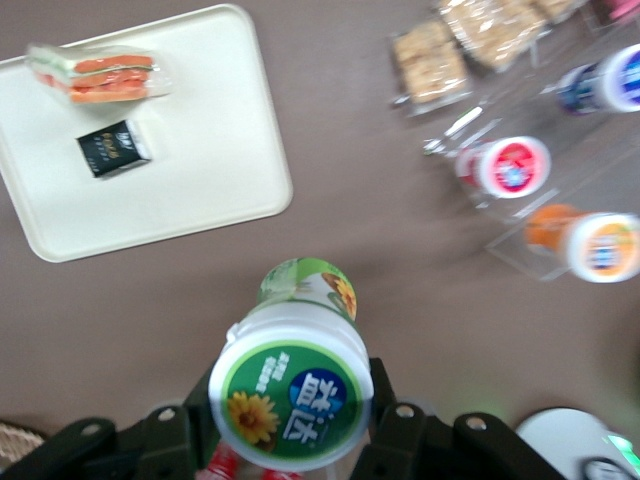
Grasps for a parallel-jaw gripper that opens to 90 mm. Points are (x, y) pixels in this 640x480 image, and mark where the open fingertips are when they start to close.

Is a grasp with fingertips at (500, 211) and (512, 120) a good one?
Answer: Yes

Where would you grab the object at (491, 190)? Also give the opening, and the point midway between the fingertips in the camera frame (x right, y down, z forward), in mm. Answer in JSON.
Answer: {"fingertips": [[493, 204], [505, 128]], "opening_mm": 73, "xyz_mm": [169, -71, 370]}

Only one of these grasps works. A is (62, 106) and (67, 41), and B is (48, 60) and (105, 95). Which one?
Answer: A

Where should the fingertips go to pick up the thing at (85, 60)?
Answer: [[72, 110], [75, 43]]

